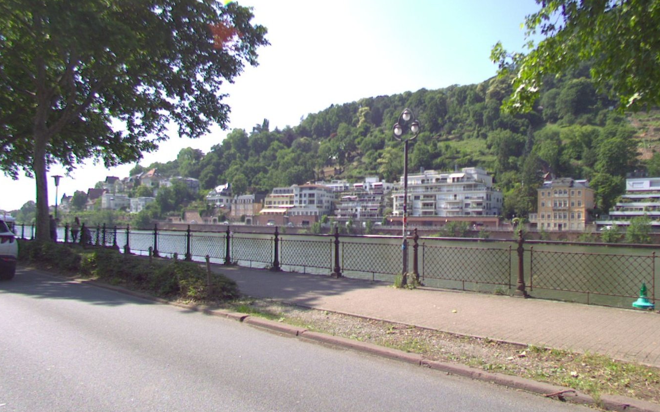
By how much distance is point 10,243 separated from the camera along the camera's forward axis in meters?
11.7

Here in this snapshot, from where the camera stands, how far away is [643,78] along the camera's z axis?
713 centimetres

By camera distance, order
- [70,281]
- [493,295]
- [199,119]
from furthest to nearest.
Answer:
[199,119] → [70,281] → [493,295]

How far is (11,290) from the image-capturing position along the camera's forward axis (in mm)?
11152

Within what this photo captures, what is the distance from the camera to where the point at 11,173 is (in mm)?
55055

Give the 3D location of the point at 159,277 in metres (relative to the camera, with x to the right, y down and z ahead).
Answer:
(-3.69, 1.50, 10.83)

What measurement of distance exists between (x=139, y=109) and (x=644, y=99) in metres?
24.3

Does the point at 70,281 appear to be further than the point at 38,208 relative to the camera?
No

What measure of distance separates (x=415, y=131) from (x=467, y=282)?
3.36 meters

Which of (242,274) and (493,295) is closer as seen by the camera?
(493,295)

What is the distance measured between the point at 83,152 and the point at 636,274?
41.4 m

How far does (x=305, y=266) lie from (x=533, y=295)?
6.34 meters

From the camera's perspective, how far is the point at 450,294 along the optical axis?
32.6ft

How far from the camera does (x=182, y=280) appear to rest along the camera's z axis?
1017 centimetres

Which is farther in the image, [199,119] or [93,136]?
[93,136]

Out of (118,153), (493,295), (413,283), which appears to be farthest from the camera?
(118,153)

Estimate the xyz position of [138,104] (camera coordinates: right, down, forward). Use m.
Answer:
(-9.82, -5.06, 25.82)

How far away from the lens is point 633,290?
8.09 m

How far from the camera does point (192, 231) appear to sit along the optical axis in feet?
59.3

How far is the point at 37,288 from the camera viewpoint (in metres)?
11.8

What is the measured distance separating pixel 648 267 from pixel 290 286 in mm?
7125

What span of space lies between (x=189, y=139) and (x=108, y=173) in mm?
12830

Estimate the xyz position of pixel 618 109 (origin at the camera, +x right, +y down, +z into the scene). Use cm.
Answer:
(481, -156, 798)
